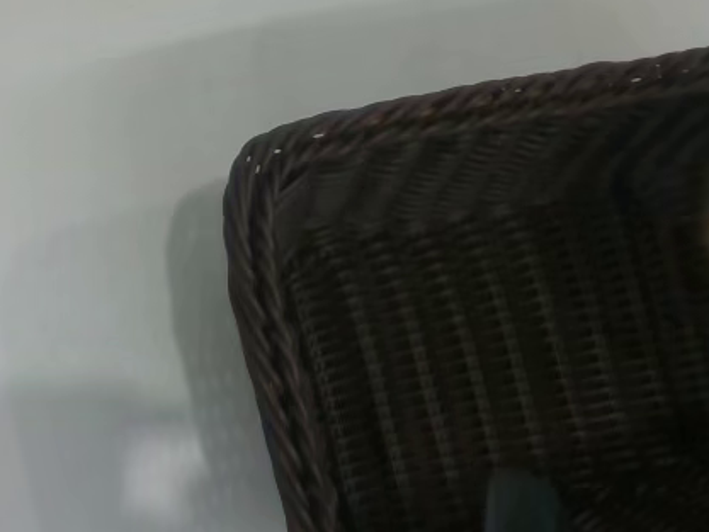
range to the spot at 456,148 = 38.7 centimeters
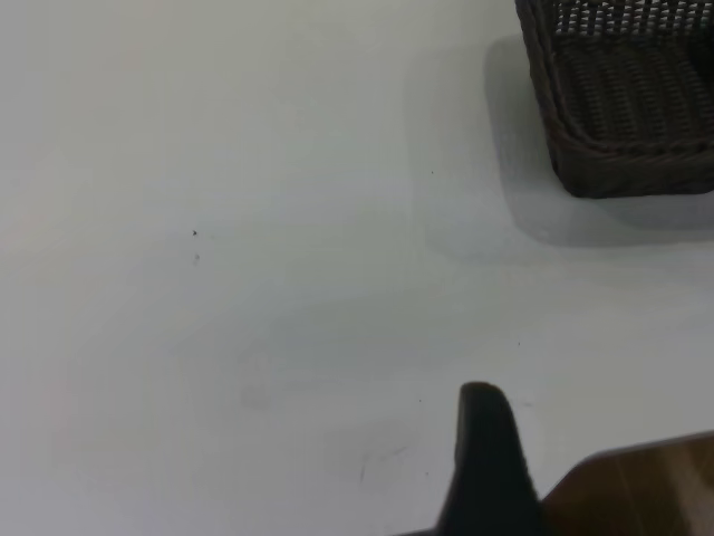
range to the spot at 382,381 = 44.8 centimeters
